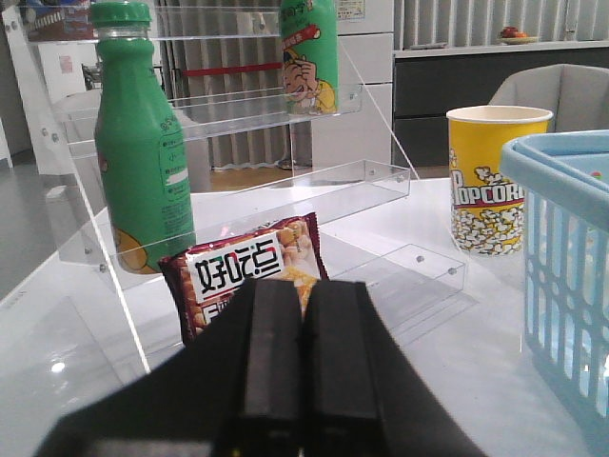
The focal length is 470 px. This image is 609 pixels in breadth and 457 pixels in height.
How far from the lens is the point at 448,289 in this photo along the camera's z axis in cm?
52.6

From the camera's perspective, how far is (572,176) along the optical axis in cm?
28.4

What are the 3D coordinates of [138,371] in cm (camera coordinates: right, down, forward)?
(-14.9, 14.6, 41.8)

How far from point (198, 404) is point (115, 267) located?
305mm

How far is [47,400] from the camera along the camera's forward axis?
392mm

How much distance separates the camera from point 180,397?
6.9cm

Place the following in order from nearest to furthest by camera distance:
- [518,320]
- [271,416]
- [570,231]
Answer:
[271,416]
[570,231]
[518,320]

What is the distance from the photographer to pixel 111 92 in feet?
1.107

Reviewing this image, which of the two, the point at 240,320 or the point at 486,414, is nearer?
the point at 240,320

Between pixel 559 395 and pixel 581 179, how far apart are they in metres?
0.184

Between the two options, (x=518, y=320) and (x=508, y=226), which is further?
(x=508, y=226)

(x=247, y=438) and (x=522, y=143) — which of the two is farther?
(x=522, y=143)

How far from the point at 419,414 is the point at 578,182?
0.246 metres

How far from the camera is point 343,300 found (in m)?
0.105

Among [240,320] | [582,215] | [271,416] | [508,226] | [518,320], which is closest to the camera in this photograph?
[271,416]

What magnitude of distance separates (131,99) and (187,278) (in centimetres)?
13.5

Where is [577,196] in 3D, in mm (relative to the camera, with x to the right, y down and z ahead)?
(153, -6, 265)

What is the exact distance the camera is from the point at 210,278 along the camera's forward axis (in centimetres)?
35.0

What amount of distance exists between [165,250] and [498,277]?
0.385 m

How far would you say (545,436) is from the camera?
0.329 metres

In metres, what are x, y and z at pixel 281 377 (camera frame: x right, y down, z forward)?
(-0.004, 0.029, 0.080)

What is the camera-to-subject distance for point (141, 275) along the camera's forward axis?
1.176ft

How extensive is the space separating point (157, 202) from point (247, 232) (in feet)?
0.246
